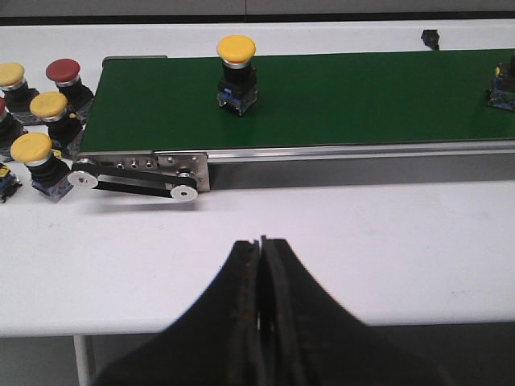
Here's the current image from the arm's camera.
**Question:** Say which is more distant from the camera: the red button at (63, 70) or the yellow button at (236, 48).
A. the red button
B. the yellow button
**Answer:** A. the red button

